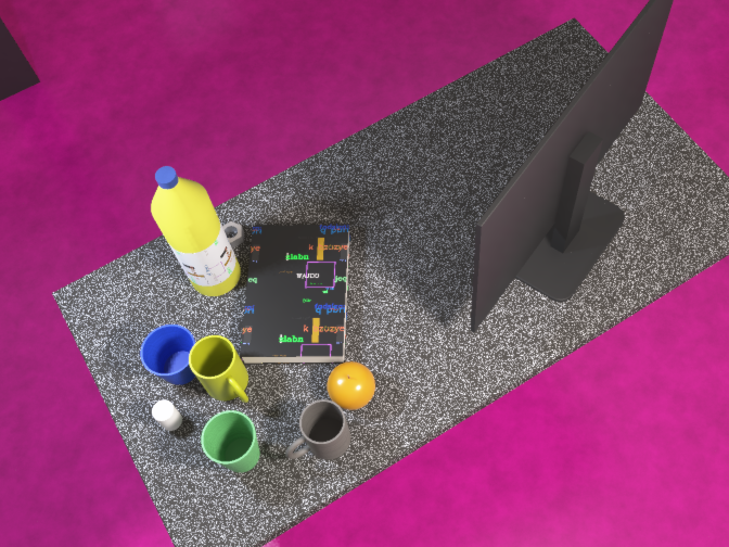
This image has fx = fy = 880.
By my estimate, the book seen at column 296, row 295 is 149 cm from the camera.
The range from the camera to the spot at pixel column 98, row 430 is 231 cm.
Behind the monitor seen at column 565, row 181, at a greater camera distance, sits the nut seen at column 239, row 236, by 23 cm.
Measured in 3D, the distance from the nut seen at column 239, row 236 to the spot at pixel column 98, row 430 is 99 cm.
